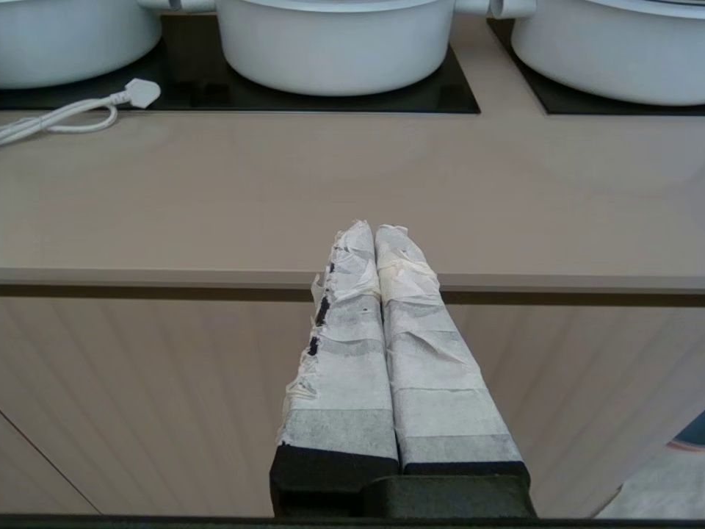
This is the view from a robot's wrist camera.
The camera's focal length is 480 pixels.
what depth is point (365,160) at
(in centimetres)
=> Roughly 49.2 centimetres
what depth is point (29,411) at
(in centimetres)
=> Roughly 52.7 centimetres
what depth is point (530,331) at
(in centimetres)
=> Roughly 42.3 centimetres
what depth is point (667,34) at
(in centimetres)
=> Roughly 52.7 centimetres
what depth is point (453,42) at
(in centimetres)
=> Roughly 72.4 centimetres
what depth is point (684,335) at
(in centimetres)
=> Roughly 42.8 centimetres
